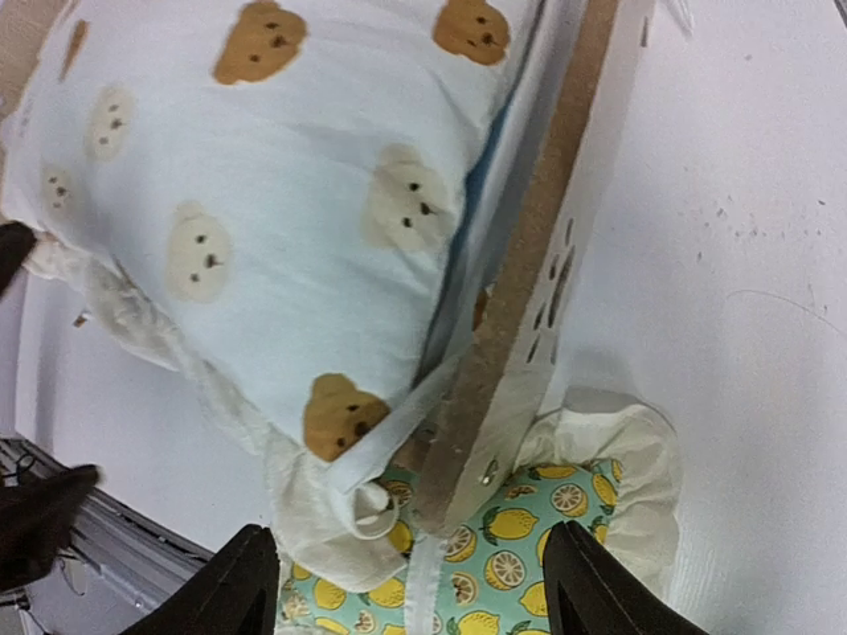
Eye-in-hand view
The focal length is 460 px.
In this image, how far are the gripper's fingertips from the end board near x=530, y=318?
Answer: 3.1 inches
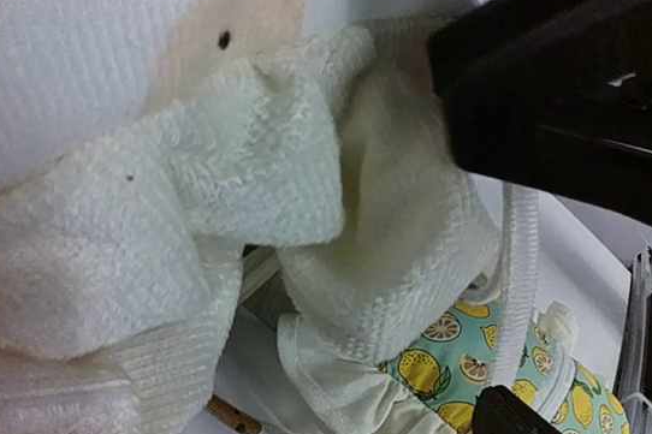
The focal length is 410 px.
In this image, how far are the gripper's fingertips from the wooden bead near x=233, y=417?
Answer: 4.1 inches
